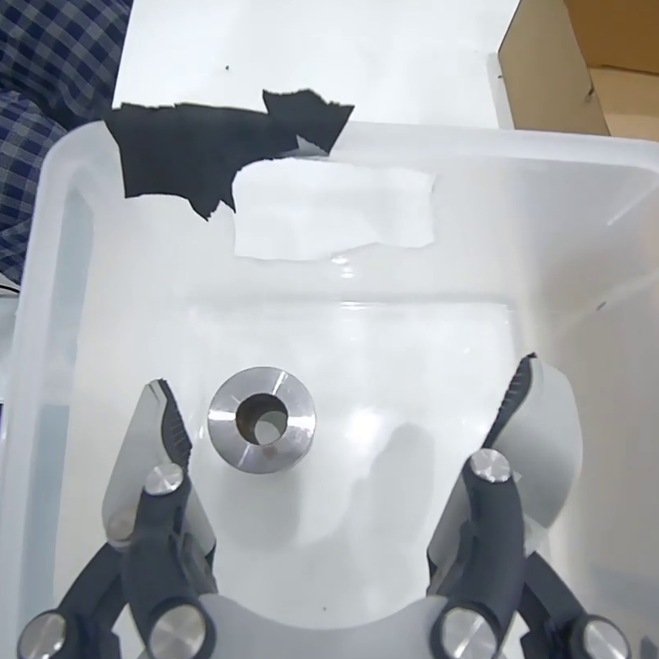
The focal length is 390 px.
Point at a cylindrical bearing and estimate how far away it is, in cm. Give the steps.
Location: (261, 421)
Edges: (208, 420), (315, 420)
Size in pixels = 315 − 208 = 107 px
Physical size ≈ 4.6 cm
Distance = focal length × physical size / size in pixels = 390 × 4.6 / 107 = 16.8 cm
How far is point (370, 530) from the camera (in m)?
0.177
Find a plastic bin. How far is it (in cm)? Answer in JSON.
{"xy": [578, 252], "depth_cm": 15.5}
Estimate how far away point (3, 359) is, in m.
0.415
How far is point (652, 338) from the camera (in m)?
0.125
